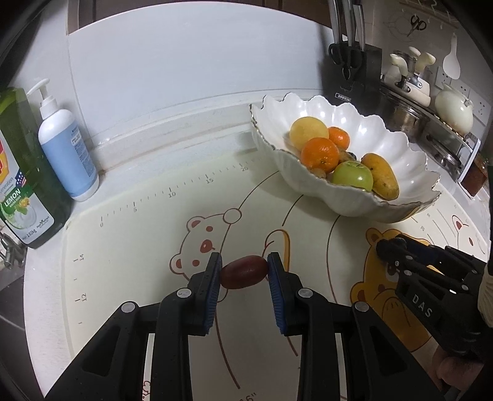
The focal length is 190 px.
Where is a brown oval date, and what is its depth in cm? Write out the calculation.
Location: (243, 272)
Edge pixels: (239, 258), (247, 286)
Apparent size = √((247 - 239)² + (286 - 258)²) = 29 px
Actual size ≈ 1.8 cm
Depth = focal length · actual size / apparent size = 190 · 1.8 / 29 = 11.8 cm
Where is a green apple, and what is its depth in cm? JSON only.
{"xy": [350, 173], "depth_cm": 16.9}
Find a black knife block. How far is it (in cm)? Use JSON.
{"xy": [362, 92], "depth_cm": 29.9}
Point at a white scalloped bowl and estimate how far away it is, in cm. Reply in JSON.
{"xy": [273, 121], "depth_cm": 26.5}
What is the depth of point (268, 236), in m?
0.178
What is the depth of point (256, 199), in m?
0.210
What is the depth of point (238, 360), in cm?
10.5
